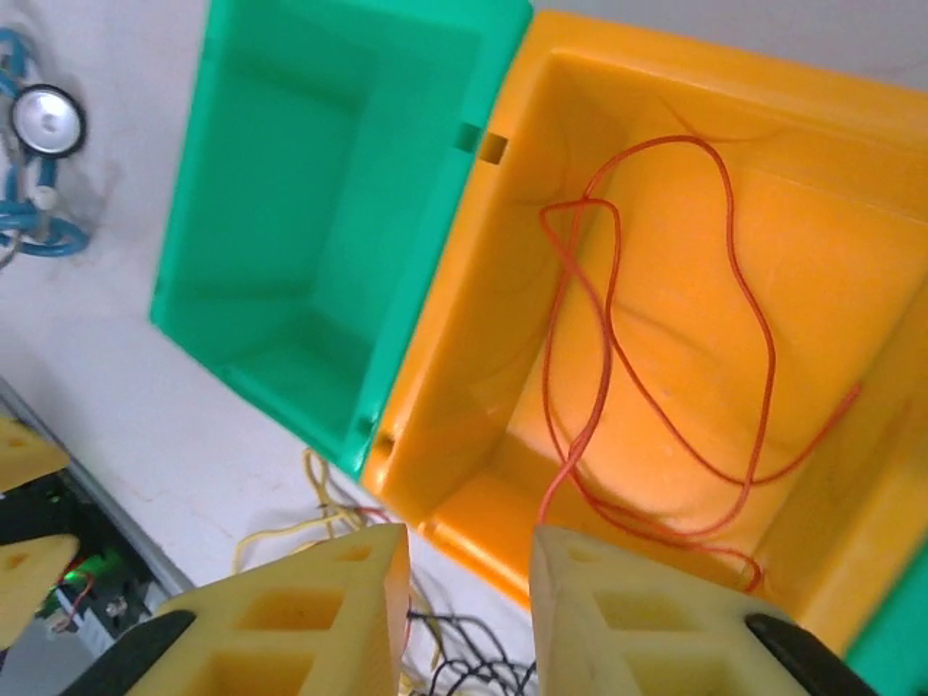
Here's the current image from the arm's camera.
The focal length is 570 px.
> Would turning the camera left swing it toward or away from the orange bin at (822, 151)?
Away from.
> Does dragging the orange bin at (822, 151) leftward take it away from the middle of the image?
No.
